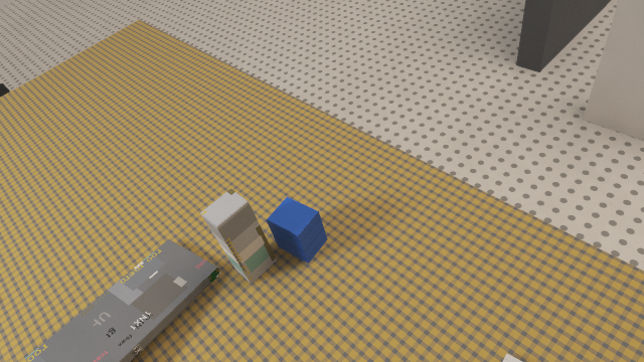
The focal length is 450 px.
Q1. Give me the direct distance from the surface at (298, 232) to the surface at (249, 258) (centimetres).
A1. 5.1

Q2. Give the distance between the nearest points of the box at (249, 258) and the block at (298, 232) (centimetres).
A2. 1.1

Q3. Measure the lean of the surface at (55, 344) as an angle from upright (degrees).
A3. 80

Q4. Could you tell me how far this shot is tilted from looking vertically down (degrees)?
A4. 44

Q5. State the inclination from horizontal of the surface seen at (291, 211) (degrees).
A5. 0

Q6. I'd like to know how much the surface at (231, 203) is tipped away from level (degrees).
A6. 0

